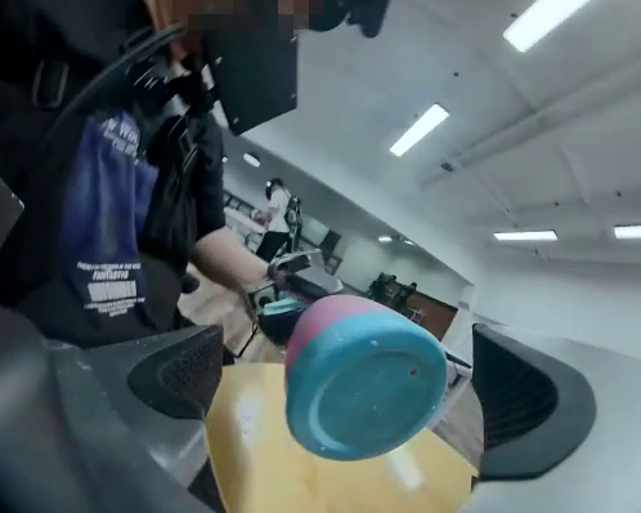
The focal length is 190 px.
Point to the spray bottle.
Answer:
[366, 375]

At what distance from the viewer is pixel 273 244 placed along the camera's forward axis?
90.11 inches

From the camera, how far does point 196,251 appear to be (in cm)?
35.6

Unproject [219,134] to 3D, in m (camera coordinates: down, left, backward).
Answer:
(-0.230, 0.203, -0.318)

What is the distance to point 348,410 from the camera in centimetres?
7.7

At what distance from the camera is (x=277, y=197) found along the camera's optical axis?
2.280m

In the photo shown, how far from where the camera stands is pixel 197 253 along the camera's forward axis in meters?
0.356

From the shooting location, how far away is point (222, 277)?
0.360 m

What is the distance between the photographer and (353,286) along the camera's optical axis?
522.3 cm

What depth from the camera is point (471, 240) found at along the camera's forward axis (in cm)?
361.1
